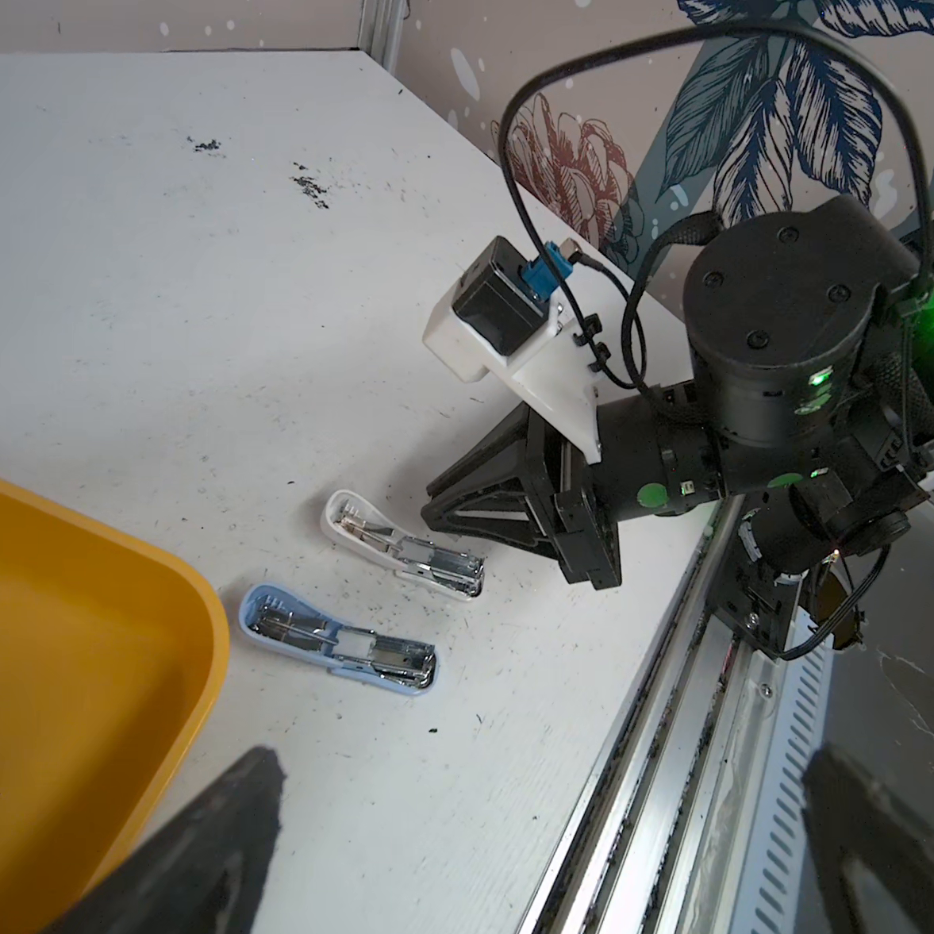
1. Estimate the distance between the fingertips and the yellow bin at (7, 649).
About 28.7 centimetres straight-line.
